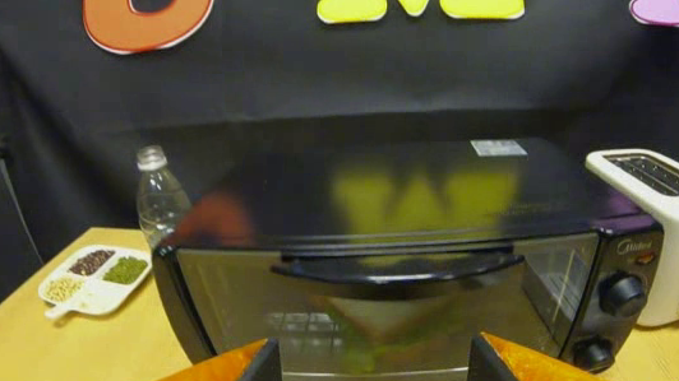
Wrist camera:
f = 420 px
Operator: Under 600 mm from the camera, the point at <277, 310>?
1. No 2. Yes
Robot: 2
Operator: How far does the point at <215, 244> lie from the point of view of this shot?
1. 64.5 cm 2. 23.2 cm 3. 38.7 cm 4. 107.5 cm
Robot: 2
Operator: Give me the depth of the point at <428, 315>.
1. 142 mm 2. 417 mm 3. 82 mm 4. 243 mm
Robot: 4
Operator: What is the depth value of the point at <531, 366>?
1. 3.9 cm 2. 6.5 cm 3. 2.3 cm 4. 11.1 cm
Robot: 4
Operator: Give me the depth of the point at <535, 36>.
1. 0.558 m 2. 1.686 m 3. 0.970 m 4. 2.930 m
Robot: 1
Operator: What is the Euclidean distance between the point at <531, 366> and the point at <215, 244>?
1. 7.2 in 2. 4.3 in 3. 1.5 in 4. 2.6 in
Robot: 1
